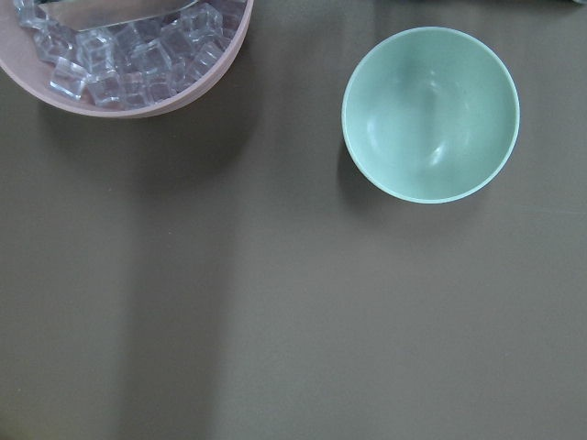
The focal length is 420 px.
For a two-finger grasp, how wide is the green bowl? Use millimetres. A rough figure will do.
136 millimeters
